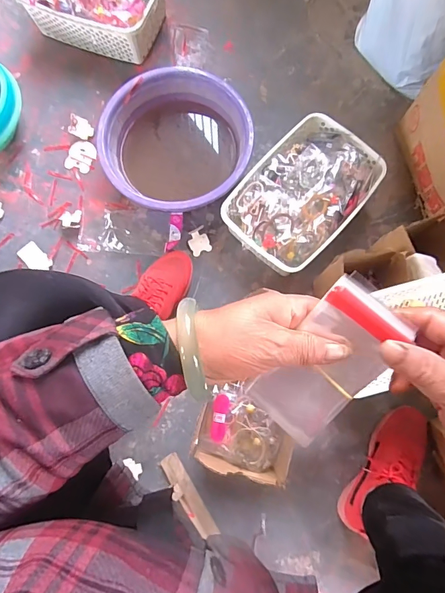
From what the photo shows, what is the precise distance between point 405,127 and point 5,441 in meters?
0.85

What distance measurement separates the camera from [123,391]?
0.25m

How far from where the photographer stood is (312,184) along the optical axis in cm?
72.0

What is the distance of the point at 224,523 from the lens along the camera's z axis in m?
0.70

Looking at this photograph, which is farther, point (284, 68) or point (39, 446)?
point (284, 68)

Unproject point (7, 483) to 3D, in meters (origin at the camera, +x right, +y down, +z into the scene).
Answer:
(-0.135, 0.117, 0.243)

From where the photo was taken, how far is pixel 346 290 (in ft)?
0.85

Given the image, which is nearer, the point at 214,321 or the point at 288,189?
the point at 214,321

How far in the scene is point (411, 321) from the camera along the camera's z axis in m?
0.26

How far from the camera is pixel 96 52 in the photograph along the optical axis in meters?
0.87

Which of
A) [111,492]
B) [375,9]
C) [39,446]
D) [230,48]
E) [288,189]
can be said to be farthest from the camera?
[230,48]

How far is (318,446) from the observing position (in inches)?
28.54

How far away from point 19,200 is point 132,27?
0.43m

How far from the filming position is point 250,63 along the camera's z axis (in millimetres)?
886

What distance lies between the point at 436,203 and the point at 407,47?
1.085 feet

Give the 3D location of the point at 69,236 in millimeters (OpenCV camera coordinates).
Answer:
(-317, -123, 804)

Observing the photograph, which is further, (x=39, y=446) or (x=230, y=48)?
(x=230, y=48)

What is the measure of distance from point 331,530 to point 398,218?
62.2 centimetres

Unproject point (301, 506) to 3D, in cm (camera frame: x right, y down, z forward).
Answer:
(14.5, 38.5, 71.0)

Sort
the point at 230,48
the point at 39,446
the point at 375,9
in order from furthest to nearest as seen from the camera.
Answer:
the point at 230,48 → the point at 375,9 → the point at 39,446

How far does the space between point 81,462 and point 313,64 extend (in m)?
0.96

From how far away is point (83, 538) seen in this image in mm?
232

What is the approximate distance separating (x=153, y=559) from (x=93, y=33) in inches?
37.52
